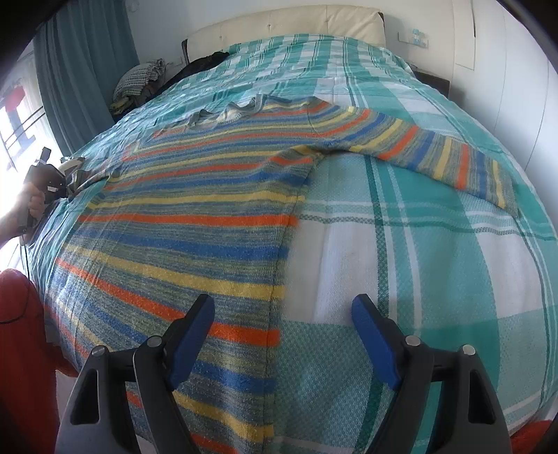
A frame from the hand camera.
Please estimate how far pixel (405, 239) lies from the striped sweater near (195, 217). I need it in centimetres. That's roughly 16.8 centimeters.
Please estimate how far pixel (202, 195) lies from the collar near (227, 111). I need it in centimetres. That's roughly 24.5 centimeters.
Please estimate how far pixel (320, 168) lies from pixel (272, 417). I need it in centimetres. That's roughly 20.7 centimeters.
Please estimate how far pixel (340, 149) lies from pixel (464, 241). I need it in centimetres. That's roughly 15.9 centimeters.
Give me the depth of pixel (340, 149). I need it in centimetres. Pixel (340, 149) sits about 21.8 centimeters away.
distance from camera to the collar near (227, 111)? I need it in centimetres. I'd say 34.0 centimeters.
How far is the striped sweater near (195, 217) from me, looking through this camera? I need it in centimetres. Maybe 17.4 centimeters.
Pixel (202, 195) is how far from the camera? I need it in centimetres. Maybe 19.3 centimeters.
